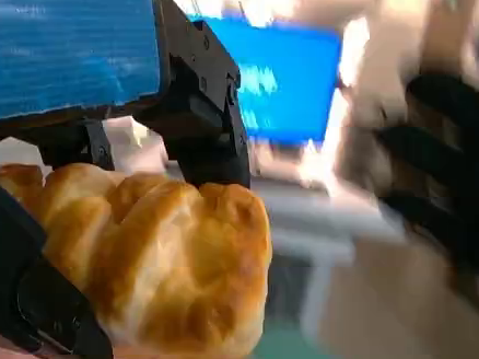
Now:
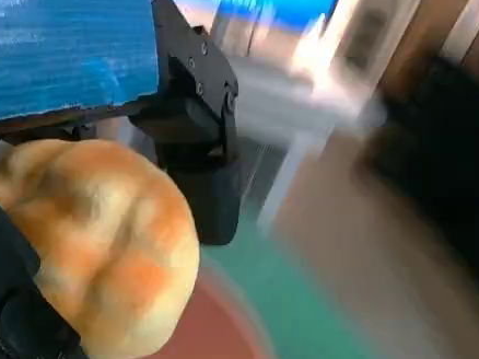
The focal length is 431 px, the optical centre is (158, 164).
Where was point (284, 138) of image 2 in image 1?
[310, 252]
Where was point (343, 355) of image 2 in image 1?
out of view
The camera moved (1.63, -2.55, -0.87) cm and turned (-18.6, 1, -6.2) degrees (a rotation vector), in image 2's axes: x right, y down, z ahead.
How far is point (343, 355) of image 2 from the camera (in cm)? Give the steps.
In image 1: out of view, so can't triangulate
Depth by eye ≈ 35.9 cm
